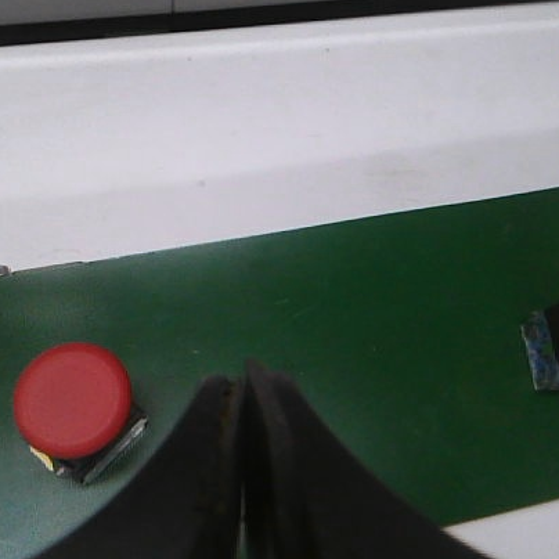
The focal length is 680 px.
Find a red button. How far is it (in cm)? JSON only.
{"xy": [72, 396], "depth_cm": 23.9}
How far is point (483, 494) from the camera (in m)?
0.294
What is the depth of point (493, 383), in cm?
31.3
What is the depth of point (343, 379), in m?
0.308
